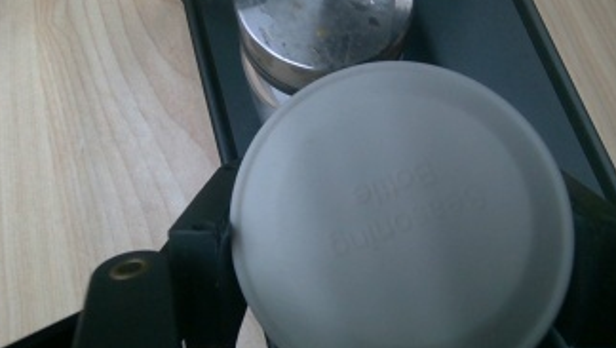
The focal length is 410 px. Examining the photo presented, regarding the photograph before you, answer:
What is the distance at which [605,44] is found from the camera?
27.2 cm

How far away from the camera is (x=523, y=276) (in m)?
0.069

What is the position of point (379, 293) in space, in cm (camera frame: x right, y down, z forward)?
(1.2, 2.0, 7.1)

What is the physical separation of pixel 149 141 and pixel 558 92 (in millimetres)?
267

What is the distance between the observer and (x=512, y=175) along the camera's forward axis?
0.239 ft

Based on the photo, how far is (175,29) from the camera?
0.283 metres

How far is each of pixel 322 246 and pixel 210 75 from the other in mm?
214

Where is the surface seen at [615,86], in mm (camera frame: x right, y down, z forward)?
(212, -60, 264)

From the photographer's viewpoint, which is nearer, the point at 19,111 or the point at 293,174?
the point at 293,174

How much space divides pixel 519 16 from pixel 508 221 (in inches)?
10.42

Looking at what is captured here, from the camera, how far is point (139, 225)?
0.250 m

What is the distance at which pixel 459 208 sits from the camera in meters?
0.073

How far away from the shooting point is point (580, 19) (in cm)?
27.8

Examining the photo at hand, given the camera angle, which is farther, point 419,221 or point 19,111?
point 19,111

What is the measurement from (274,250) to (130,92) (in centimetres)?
23.2

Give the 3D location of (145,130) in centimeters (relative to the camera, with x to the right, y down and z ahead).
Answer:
(-10.0, -2.7, 26.4)

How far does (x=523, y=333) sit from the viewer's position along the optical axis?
0.067m

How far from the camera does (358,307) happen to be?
0.071m

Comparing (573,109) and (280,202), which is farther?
(573,109)

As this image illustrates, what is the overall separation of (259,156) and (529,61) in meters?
0.258
